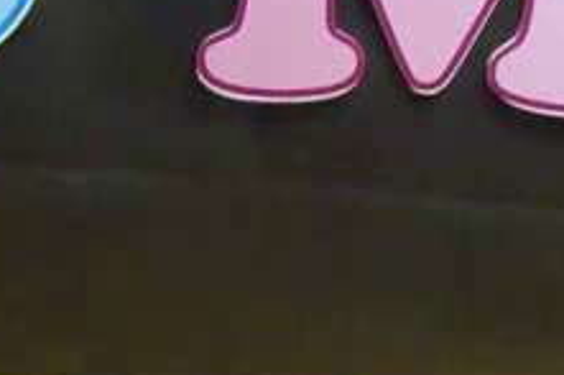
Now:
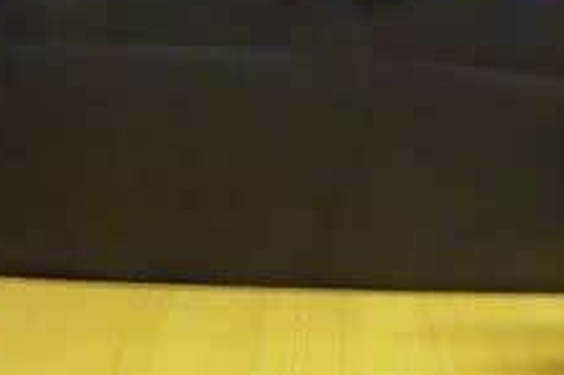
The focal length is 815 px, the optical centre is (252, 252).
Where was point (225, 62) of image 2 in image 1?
[118, 181]
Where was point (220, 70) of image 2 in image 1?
[113, 188]
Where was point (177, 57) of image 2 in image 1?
[70, 175]
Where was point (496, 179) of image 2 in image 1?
[394, 296]
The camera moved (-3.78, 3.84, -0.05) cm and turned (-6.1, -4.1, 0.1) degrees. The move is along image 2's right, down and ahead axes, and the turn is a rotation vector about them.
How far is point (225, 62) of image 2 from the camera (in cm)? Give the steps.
Match in image 1: (118, 181)
Lens distortion: too large to triangulate
Depth by eye ≈ 60.3 cm
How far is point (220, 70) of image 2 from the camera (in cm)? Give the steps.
Match in image 1: (113, 188)
Lens distortion: too large to triangulate
Depth by eye ≈ 60.6 cm
